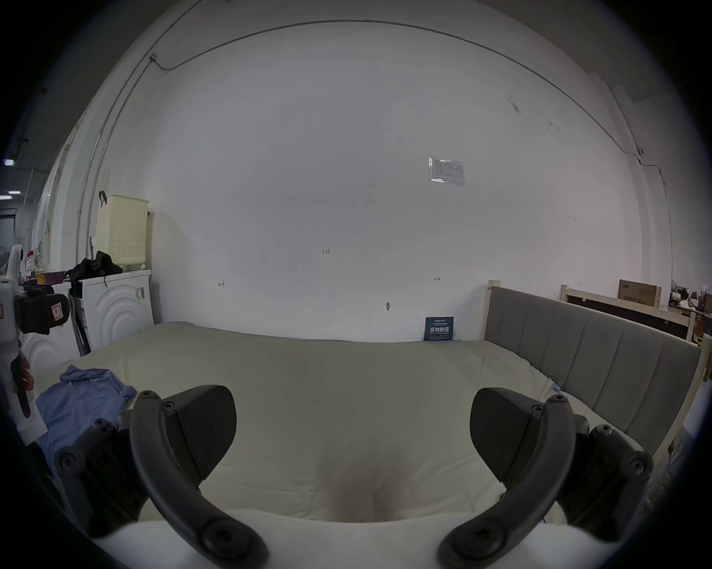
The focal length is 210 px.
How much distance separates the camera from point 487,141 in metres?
1.026

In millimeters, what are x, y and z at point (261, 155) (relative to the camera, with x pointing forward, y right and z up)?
(1025, -562, 771)

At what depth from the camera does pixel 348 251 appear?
1.108 m

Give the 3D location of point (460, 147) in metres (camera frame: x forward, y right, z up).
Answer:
(1.036, 0.657, 0.866)

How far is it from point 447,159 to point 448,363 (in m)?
1.131

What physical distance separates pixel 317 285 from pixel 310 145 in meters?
0.818

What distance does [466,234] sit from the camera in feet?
3.628

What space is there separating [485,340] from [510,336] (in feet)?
0.738

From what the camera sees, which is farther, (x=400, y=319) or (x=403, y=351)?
(x=400, y=319)

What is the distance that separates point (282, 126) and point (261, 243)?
2.447 feet

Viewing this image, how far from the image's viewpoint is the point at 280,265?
3.641 ft

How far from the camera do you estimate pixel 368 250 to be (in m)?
1.109

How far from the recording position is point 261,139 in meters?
1.009

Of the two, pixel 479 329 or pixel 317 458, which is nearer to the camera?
pixel 317 458

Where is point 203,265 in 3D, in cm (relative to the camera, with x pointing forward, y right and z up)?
(110.1, -96.3, 12.5)

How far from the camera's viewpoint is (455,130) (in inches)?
40.15

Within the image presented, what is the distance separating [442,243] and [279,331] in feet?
3.485

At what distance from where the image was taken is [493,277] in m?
1.137

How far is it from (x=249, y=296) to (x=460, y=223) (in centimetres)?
130.0

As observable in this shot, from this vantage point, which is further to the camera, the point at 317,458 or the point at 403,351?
the point at 403,351

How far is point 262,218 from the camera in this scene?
1075 mm
